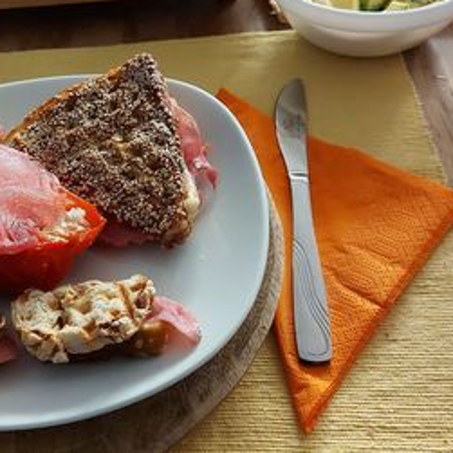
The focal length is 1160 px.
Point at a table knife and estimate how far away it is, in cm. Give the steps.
Position in the image: (304, 231)
Opposite edges: (289, 83), (314, 361)
Apparent span = sqrt((314 - 289)^2 + (361 - 83)^2) = 279 px
Physical span ≈ 15.5 cm
Depth = focal length * physical span / apparent span = 1160 * 15.5 / 279 = 64.4 cm
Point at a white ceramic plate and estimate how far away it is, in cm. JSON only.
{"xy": [26, 379], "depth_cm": 57.7}
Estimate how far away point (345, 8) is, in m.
0.80
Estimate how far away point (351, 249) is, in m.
0.66
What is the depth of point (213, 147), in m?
0.69
